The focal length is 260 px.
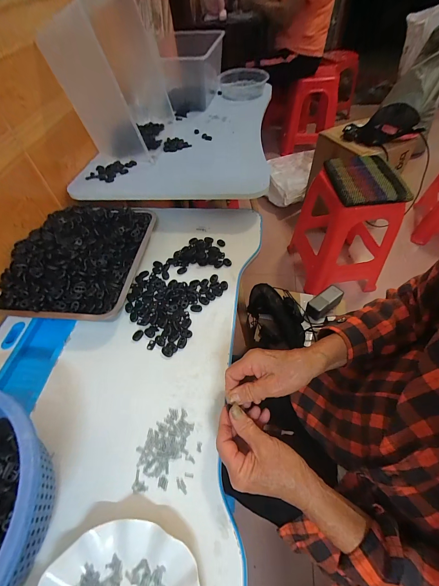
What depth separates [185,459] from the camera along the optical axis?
1.058 ft

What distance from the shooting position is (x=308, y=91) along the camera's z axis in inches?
82.43

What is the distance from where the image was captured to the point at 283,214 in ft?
5.816

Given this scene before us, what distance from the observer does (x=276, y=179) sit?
1.784 m

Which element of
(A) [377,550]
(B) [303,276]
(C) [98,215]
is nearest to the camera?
(A) [377,550]

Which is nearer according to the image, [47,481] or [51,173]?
[47,481]

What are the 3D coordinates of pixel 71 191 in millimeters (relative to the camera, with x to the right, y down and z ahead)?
(-346, -231, 633)

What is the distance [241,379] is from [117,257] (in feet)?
1.181

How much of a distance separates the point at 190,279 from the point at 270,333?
1.318 ft

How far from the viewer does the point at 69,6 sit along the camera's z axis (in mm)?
498

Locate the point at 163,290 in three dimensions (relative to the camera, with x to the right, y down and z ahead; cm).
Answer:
(-10.9, -0.1, 50.8)

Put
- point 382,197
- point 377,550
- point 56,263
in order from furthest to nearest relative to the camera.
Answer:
point 382,197 → point 56,263 → point 377,550

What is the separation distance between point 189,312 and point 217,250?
0.562 feet

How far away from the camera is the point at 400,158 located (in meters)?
1.416

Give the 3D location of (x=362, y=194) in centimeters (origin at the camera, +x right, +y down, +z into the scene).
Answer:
(54.6, -36.6, 99.6)

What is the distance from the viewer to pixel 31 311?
1.435 ft

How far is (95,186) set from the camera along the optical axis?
2.115 ft

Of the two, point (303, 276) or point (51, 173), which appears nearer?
point (51, 173)

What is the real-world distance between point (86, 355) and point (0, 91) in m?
0.477

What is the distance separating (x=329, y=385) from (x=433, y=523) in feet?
0.685

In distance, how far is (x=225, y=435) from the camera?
29.4 cm

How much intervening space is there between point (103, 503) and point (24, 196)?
586mm

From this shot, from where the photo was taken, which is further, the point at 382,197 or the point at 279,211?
the point at 279,211
